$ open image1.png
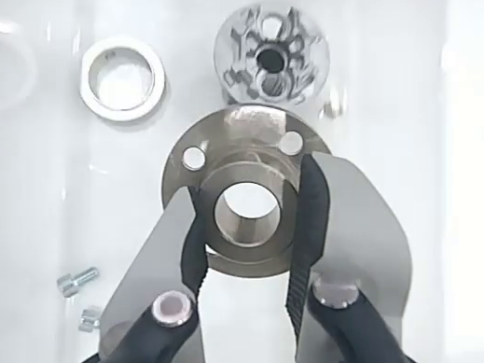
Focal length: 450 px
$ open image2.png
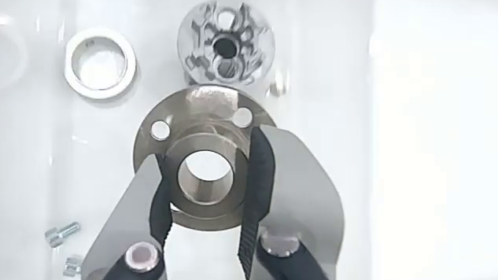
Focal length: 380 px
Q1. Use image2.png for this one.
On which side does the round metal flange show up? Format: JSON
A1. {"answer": "left"}

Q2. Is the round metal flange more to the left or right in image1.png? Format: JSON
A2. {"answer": "left"}

